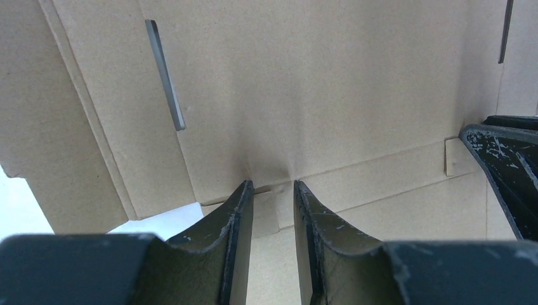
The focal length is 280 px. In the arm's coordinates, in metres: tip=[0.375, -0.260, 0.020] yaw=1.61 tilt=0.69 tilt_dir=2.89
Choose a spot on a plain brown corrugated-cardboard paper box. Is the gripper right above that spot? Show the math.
Plain brown corrugated-cardboard paper box: pixel (329, 89)
Going straight down, the gripper lands at: (271, 184)
Offset right in the picture ≈ 0.031 m
Offset up in the picture ≈ 0.052 m
Picture right, in the arm's axes = (cos(yaw), sin(yaw)) = (cos(1.61), sin(1.61)) = (-0.039, 0.999)
Picture up, in the arm's axes = (-sin(yaw), cos(yaw)) = (-0.999, -0.039)
Move = offset right × picture right + offset up × picture up = 0.031 × (-0.039, 0.999) + 0.052 × (-0.999, -0.039) = (-0.053, 0.029) m
New position = tip + move = (0.375, -0.260) + (-0.053, 0.029) = (0.322, -0.231) m
Distance to move = √((-0.053)² + 0.029²) = 0.060 m
Lined up (within 0.02 m)? 0.060 ≥ 0.02, so no
